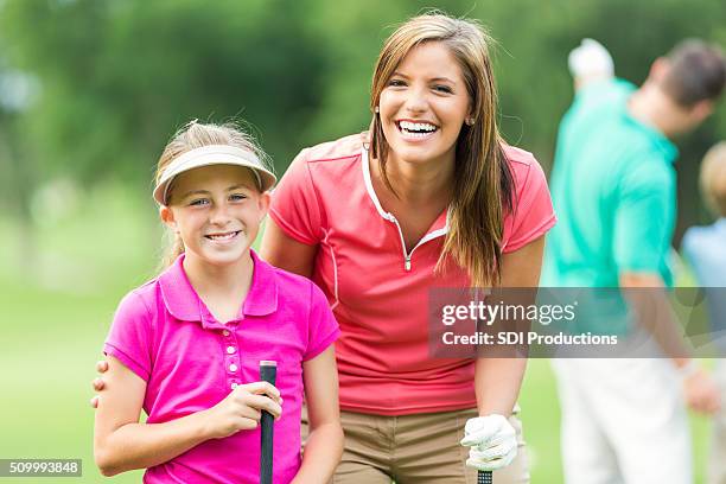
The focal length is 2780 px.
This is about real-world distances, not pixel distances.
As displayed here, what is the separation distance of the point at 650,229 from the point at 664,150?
582 millimetres

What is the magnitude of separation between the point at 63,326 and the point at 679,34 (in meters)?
21.8

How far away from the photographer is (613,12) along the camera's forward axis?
2320 inches

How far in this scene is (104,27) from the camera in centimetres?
6962

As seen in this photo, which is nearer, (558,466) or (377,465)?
(377,465)

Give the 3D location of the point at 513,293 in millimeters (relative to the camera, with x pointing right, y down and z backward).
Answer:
(419, 144, -7766)

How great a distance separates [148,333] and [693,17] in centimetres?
5364

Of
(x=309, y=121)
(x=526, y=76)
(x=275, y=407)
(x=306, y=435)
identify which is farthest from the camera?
(x=309, y=121)

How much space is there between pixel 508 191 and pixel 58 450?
11.9 m

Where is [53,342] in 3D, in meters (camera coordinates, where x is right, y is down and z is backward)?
(-4.04, 1.31, -36.37)

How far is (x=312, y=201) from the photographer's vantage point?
298 inches

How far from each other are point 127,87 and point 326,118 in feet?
23.0

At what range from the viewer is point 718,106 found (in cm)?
5725

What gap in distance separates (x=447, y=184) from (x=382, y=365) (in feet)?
1.75

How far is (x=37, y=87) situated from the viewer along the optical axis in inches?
2788

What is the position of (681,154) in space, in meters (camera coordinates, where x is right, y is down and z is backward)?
(6.90, -1.89, -60.25)

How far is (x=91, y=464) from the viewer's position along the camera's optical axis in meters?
17.7

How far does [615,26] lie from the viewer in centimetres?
5916

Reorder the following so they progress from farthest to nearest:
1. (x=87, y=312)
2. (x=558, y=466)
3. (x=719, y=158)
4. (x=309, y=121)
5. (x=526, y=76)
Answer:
(x=309, y=121) → (x=526, y=76) → (x=87, y=312) → (x=558, y=466) → (x=719, y=158)

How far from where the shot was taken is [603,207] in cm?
1149

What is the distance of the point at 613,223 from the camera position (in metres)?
11.5

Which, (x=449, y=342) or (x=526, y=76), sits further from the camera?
(x=526, y=76)

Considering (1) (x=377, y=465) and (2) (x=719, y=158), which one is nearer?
(1) (x=377, y=465)
